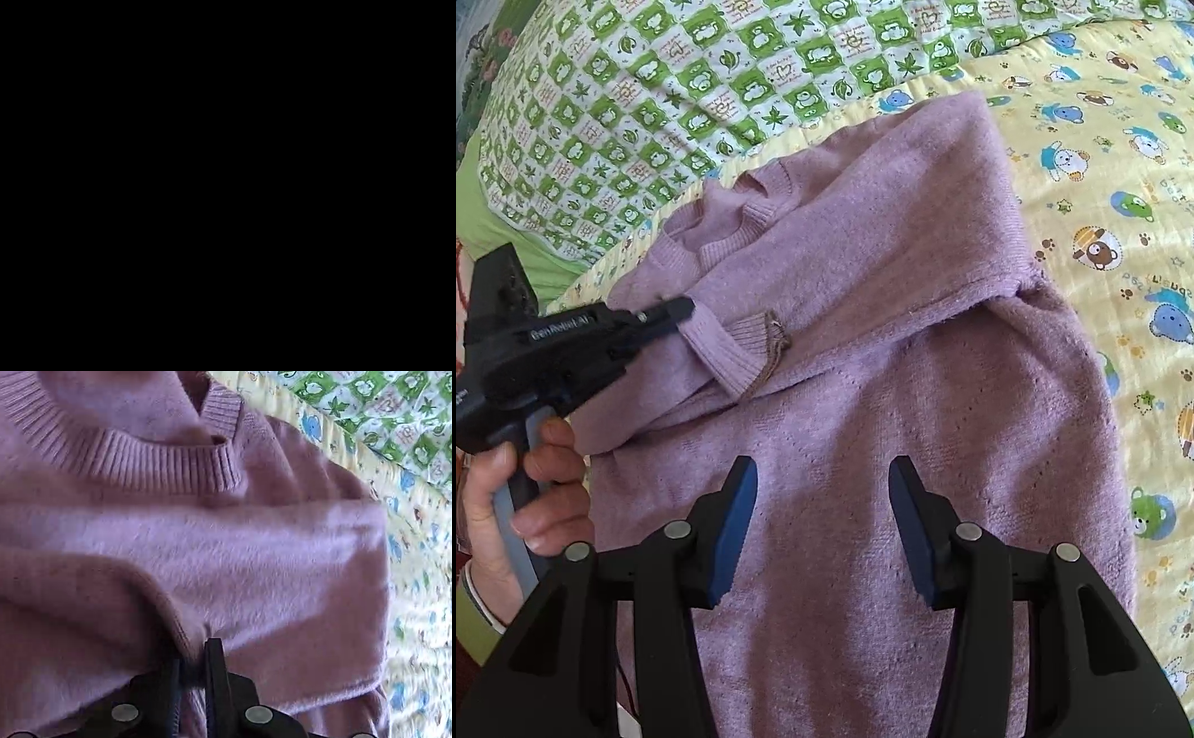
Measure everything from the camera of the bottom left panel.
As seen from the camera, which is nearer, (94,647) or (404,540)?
(94,647)

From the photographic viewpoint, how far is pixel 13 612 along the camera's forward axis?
0.110m

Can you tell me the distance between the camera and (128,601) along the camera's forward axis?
11.5cm

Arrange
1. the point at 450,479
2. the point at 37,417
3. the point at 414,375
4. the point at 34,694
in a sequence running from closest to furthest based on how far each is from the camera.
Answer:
the point at 34,694 → the point at 37,417 → the point at 414,375 → the point at 450,479

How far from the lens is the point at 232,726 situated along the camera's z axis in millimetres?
77

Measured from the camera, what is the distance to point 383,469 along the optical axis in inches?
16.60

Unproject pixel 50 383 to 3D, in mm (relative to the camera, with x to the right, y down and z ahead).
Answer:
(-97, -98, 157)

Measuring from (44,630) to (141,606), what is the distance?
0.127 feet

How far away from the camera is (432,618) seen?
0.488m

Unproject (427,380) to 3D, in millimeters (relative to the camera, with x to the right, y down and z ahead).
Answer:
(224, -187, 290)

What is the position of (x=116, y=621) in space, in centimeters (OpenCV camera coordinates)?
(-3.8, 2.4, 11.5)

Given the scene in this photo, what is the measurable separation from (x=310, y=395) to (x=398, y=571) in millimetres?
260

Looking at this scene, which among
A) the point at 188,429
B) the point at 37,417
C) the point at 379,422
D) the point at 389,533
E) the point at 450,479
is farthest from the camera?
the point at 450,479

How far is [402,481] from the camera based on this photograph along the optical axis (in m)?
0.458

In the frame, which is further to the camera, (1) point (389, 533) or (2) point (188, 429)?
(1) point (389, 533)

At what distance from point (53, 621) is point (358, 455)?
0.384 m

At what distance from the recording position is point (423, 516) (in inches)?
20.09

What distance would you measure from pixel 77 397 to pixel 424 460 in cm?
48.1

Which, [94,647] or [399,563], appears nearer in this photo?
[94,647]

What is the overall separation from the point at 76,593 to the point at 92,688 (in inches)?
1.41

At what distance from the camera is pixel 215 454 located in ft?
0.668

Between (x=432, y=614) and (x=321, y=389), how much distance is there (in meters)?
0.408

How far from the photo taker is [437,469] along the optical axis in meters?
0.471
